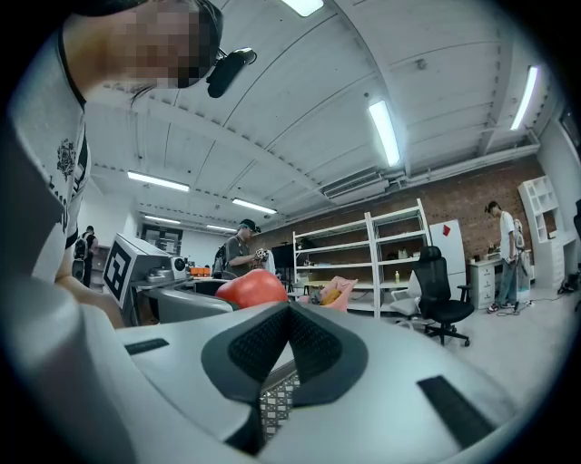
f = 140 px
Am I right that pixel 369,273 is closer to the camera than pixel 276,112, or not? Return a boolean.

False

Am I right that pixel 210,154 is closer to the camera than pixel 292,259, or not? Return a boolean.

True

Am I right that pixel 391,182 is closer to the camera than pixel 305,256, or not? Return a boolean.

True

